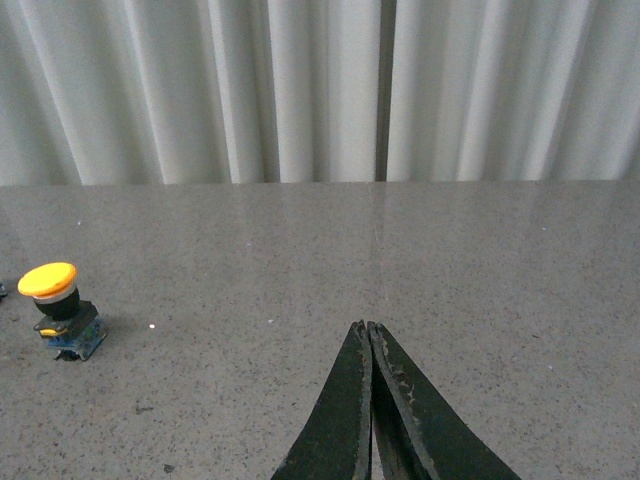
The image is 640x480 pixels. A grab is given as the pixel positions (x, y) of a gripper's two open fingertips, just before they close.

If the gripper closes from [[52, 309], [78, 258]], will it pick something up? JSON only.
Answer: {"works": false, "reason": "finger_hits_object"}

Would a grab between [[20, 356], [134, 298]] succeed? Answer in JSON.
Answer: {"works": false, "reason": "misses"}

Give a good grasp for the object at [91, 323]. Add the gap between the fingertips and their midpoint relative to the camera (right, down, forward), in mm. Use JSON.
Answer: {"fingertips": [[16, 324], [101, 291]], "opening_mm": 60, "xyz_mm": [-204, 49, 310]}

